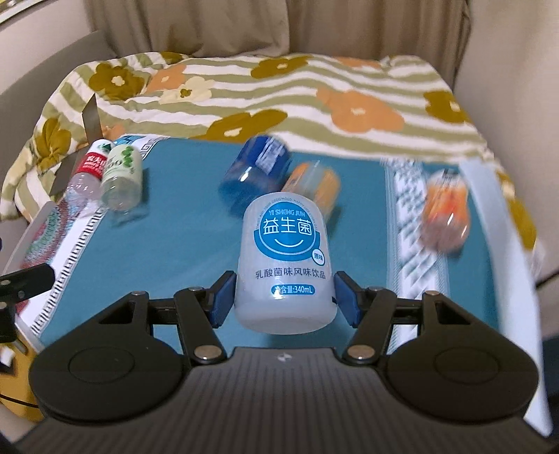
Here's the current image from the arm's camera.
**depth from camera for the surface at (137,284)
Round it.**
Approximately 26 cm

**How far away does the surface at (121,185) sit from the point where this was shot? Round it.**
Approximately 29 cm

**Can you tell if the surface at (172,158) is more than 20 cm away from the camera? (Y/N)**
Y

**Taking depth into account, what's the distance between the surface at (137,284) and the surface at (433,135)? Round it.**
Approximately 81 cm

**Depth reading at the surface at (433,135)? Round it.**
Approximately 67 cm

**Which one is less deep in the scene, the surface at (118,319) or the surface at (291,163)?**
The surface at (118,319)

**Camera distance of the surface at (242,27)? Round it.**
Approximately 112 cm

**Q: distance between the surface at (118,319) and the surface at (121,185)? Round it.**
Approximately 28 cm

